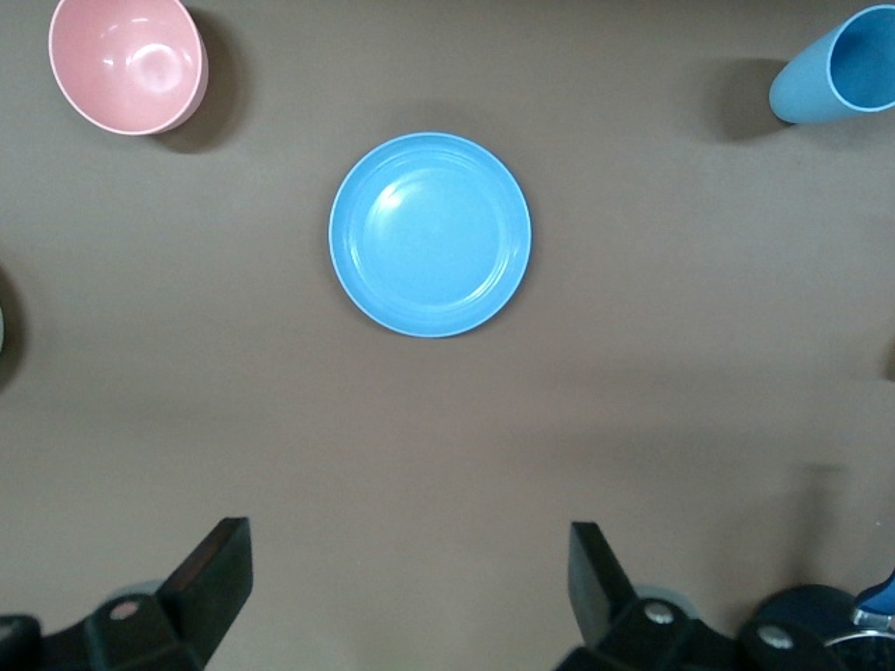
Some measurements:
**Question:** how wide the blue plate at <430, 222> is? Measure in centimetres.
**Answer:** Looks like 19.9 centimeters.

